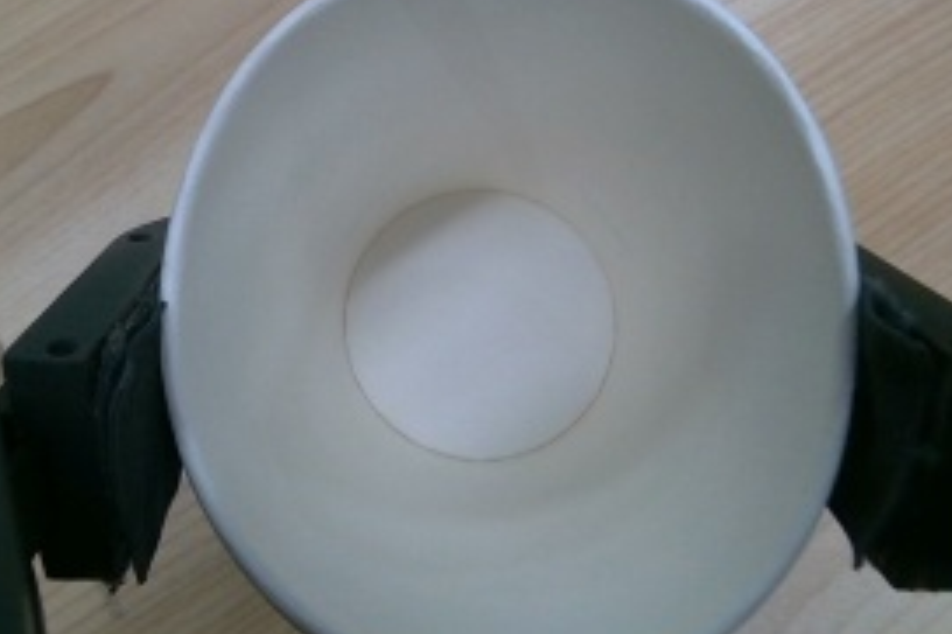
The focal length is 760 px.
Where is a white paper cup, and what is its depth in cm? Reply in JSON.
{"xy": [505, 306], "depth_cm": 14.1}
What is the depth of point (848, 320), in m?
0.079
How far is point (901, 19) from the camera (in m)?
0.170
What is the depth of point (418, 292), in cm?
14.5
